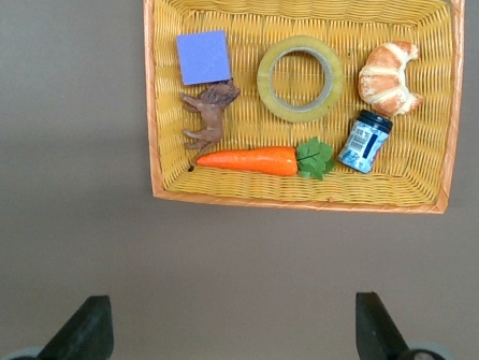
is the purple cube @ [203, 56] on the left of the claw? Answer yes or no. Yes
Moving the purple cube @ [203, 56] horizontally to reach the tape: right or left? right
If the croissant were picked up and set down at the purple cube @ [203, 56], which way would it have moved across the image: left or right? left
